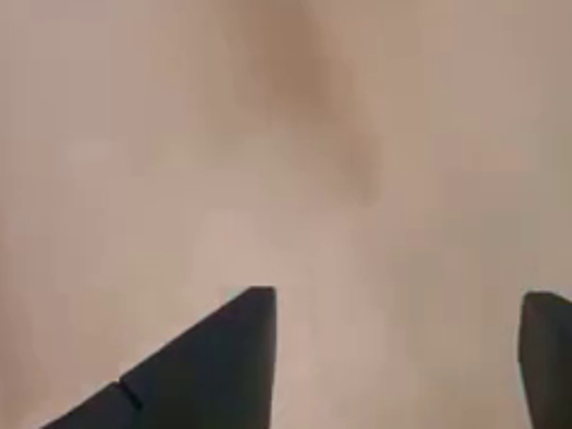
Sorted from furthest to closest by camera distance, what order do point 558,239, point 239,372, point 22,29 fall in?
point 22,29 → point 558,239 → point 239,372

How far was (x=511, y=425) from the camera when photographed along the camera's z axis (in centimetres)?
21.6

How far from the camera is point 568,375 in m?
0.087

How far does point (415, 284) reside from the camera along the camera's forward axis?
0.231m

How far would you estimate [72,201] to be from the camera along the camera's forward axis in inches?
10.37

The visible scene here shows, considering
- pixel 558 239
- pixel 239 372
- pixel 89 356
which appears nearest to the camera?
pixel 239 372

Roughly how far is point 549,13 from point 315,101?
0.266ft

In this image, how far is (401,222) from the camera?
23.7cm

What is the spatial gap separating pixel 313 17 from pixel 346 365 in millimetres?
116

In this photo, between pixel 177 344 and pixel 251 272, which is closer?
pixel 177 344

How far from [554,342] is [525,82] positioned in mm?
165

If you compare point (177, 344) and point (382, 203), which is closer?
point (177, 344)

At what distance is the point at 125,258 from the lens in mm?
254

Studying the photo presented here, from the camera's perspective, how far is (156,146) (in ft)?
0.859

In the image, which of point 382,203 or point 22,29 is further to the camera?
point 22,29

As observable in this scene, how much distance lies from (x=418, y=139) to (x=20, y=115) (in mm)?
139

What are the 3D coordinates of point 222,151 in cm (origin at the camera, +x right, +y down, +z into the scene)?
(-2.0, -2.1, 25.6)

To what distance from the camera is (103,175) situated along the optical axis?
263 mm

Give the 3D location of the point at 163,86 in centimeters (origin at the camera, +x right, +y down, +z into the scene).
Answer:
(-4.1, -4.4, 26.7)

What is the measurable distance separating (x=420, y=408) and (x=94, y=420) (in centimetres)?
16.7

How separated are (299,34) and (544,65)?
0.268 feet

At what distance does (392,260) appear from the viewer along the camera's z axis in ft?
0.770

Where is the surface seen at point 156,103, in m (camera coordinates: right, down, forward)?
(-0.043, -0.038, 0.266)
